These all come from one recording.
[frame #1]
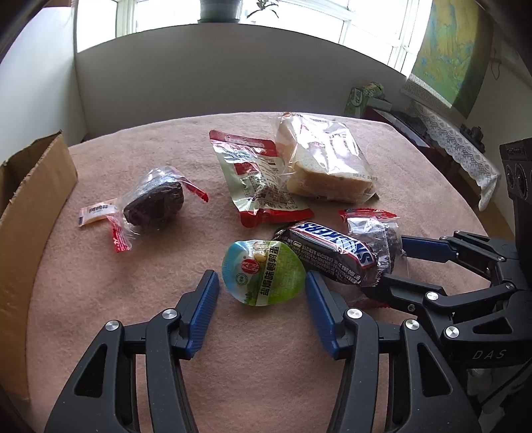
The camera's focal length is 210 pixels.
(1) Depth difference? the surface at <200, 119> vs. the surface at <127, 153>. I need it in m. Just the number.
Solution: 0.066
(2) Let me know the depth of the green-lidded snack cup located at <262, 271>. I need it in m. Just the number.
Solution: 0.106
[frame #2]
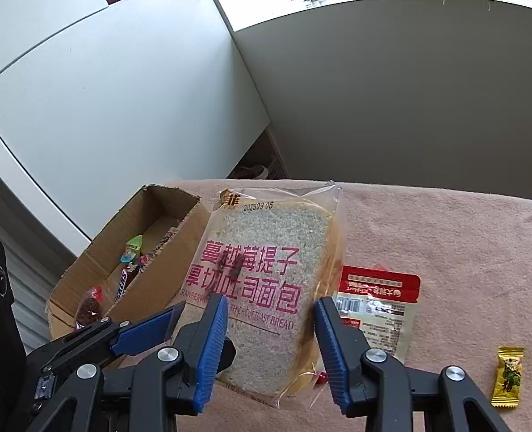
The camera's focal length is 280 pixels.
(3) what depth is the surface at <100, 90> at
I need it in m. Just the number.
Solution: 0.394
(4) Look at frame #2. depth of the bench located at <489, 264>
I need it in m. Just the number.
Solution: 0.184
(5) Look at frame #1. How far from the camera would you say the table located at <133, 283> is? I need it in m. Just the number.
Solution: 0.110
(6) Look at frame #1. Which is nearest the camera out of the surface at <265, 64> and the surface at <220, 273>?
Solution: surface at <220, 273>
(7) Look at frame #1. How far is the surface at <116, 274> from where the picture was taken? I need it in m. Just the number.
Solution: 0.111
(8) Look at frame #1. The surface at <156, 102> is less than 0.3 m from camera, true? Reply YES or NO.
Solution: NO
